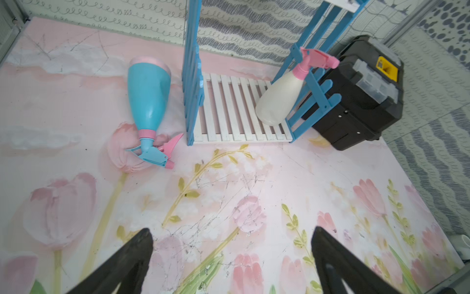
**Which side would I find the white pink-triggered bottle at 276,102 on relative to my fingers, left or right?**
right

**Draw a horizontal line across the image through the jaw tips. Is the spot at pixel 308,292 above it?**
no

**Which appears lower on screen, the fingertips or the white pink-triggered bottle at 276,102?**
the fingertips

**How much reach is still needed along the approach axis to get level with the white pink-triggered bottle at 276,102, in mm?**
328

